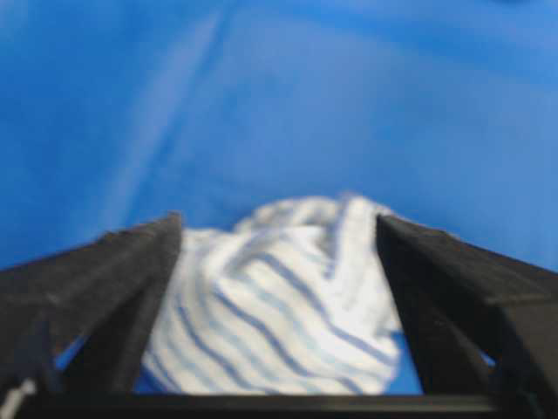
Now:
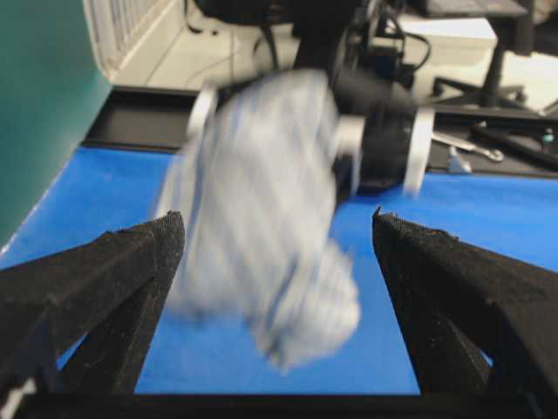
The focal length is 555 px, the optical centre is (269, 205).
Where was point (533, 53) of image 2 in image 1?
out of view
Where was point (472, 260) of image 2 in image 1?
on the gripper
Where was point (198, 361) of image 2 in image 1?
[257, 173]
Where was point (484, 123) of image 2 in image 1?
out of view
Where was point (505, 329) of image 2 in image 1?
on the gripper
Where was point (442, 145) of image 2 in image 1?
out of view
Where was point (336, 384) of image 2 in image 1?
hidden
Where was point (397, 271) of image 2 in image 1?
on the gripper
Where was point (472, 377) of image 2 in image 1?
on the gripper
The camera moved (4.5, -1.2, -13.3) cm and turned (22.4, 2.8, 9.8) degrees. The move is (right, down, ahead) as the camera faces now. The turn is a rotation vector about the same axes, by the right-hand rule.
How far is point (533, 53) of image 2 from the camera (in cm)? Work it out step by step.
Same point in image 1: out of view, so can't triangulate
Estimated depth ≈ 203.4 cm
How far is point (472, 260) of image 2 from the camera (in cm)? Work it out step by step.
Same point in image 1: it moves with the camera, so can't triangulate
Estimated depth ≈ 11.6 cm
